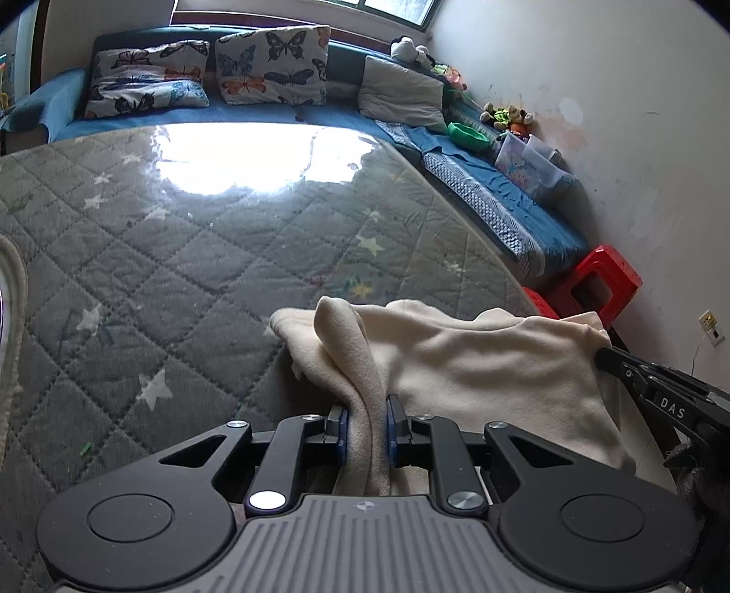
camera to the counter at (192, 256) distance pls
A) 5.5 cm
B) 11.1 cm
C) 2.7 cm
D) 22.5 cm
D) 22.5 cm

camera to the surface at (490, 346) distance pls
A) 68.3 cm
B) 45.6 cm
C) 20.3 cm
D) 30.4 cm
C) 20.3 cm

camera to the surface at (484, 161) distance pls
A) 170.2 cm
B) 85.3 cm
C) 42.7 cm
A) 170.2 cm

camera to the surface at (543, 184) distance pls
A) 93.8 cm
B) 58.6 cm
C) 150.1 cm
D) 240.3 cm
C) 150.1 cm

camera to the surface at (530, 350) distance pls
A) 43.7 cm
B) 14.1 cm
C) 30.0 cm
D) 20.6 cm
D) 20.6 cm

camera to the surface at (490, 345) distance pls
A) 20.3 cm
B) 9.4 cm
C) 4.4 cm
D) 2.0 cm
A) 20.3 cm

